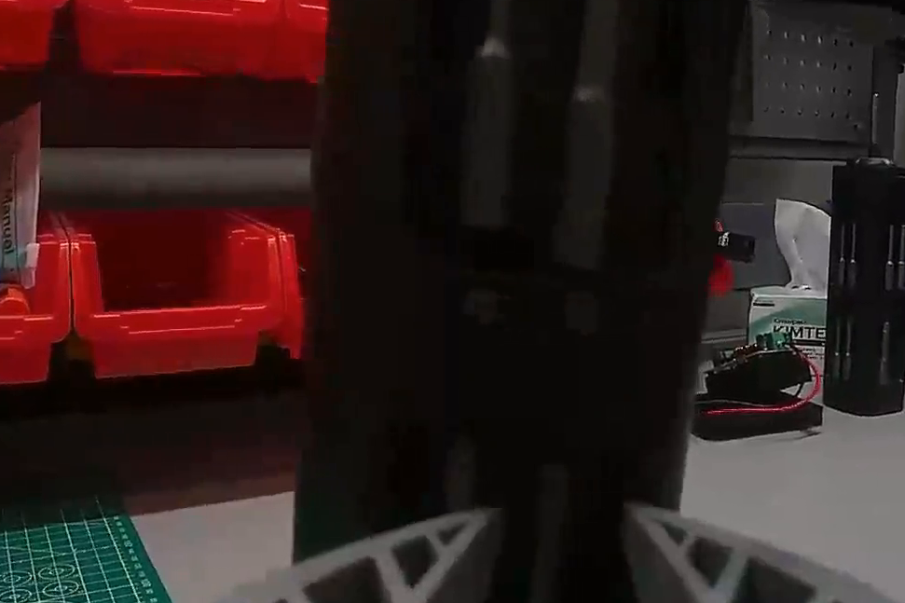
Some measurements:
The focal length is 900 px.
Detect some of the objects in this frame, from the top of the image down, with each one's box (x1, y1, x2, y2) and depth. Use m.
red plastic bin: [245, 207, 313, 359], 0.612 m
red plastic bin: [67, 209, 295, 377], 0.582 m

